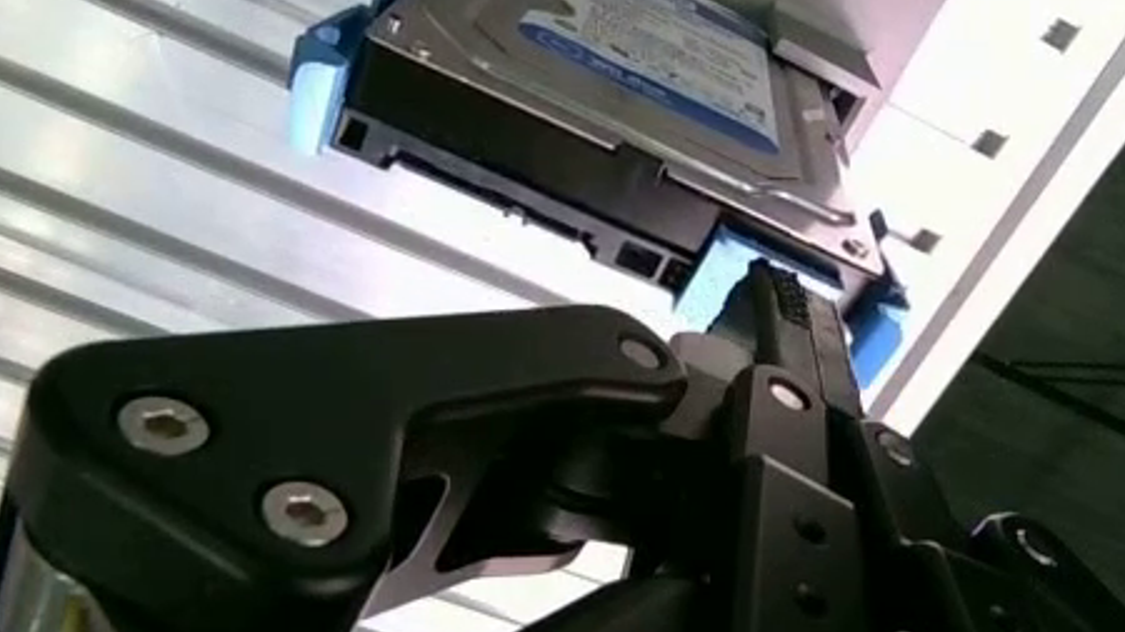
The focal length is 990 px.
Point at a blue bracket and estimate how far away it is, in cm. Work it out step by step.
Position in the image: (323, 51)
Opposite edges: (295, 43), (352, 68)
Apparent size = sqrt((352 - 295)^2 + (68 - 43)^2) = 62 px
True size ≈ 1.0 cm
Depth = focal length * true size / apparent size = 990 * 1.0 / 62 = 16.0 cm
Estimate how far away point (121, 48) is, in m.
0.31
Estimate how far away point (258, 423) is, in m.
0.08
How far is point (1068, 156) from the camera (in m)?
0.33
